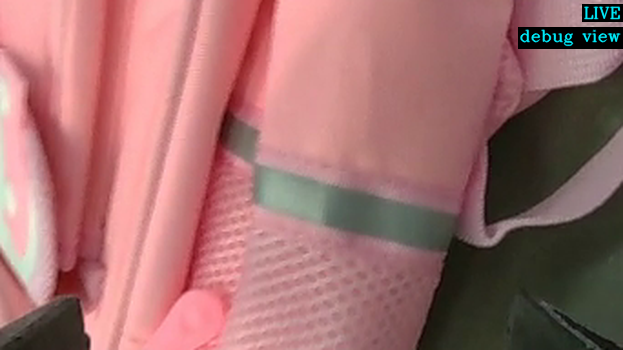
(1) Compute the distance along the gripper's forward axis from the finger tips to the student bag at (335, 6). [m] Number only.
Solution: 0.050
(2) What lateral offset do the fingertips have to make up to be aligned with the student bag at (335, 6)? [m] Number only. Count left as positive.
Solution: -0.008
